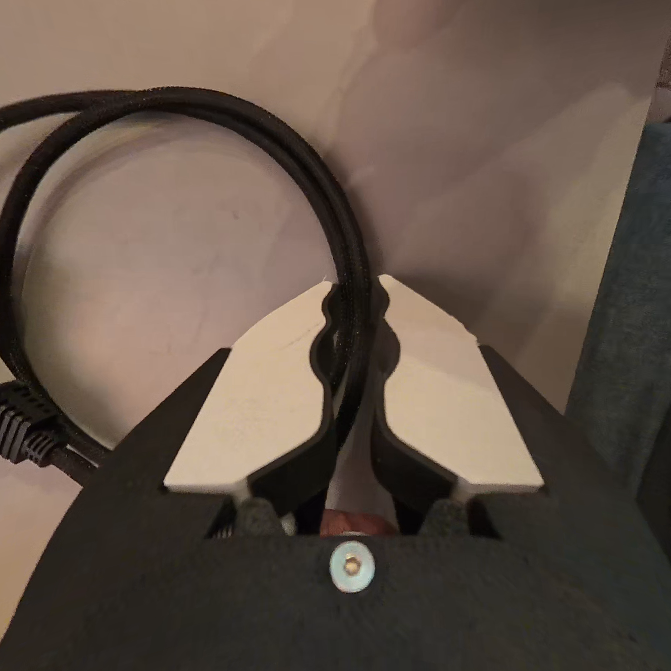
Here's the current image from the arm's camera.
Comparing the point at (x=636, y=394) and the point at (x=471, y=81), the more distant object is the point at (x=636, y=394).
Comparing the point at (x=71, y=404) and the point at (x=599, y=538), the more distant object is the point at (x=71, y=404).
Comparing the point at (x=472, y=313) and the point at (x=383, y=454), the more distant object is the point at (x=472, y=313).
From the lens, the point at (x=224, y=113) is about 14.1cm away.
